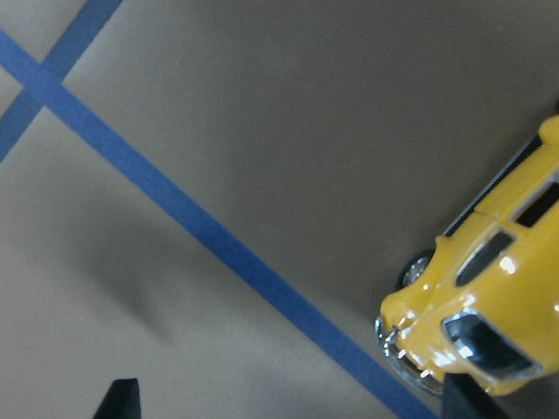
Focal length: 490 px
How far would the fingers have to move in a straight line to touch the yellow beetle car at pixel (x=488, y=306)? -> Around 2.6 inches to the yellow beetle car at pixel (x=488, y=306).
